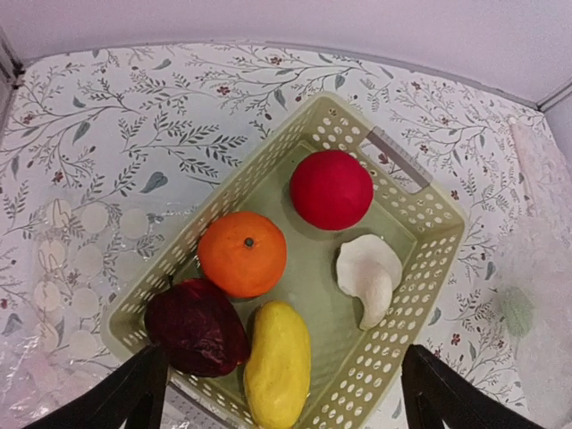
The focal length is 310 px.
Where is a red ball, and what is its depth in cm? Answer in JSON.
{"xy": [331, 185], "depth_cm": 26.3}
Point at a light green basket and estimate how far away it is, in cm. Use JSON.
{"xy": [356, 364], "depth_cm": 26.9}
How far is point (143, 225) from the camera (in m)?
0.28
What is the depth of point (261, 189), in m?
0.32
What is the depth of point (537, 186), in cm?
46.7
